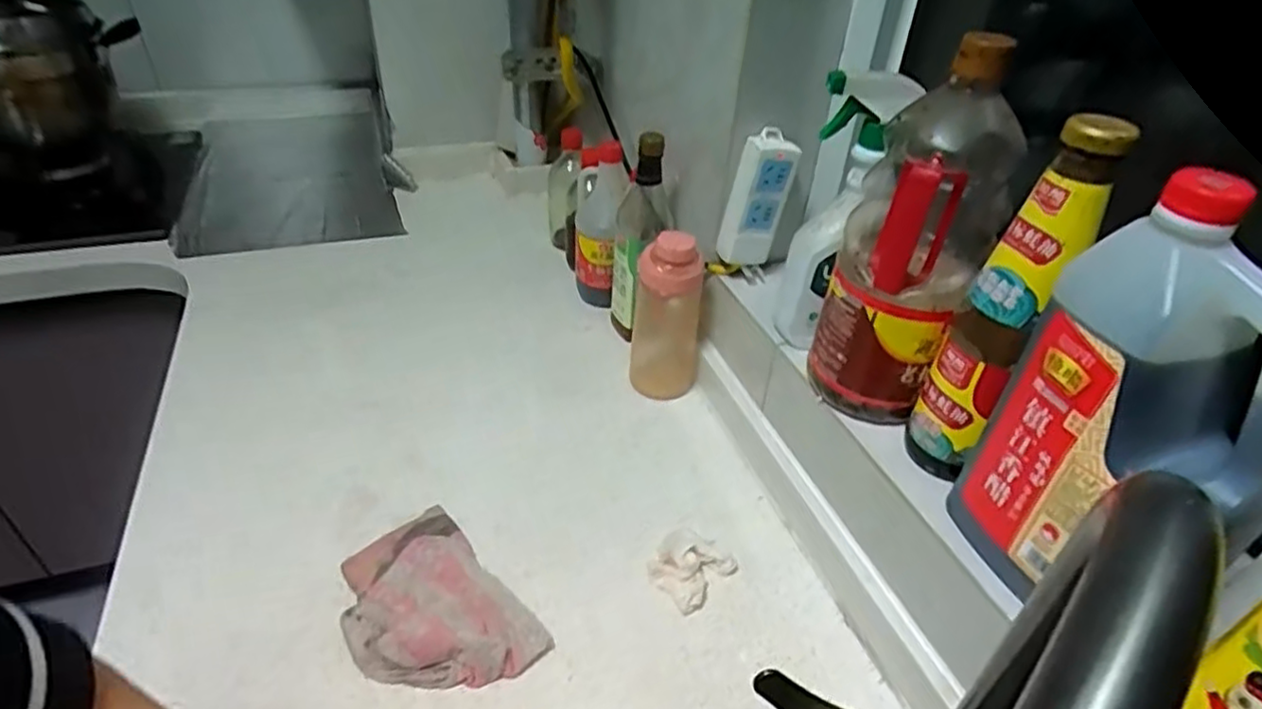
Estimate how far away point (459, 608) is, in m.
0.535
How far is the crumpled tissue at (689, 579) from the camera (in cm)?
59.8
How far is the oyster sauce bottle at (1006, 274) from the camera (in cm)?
46.1
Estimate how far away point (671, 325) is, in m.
0.718
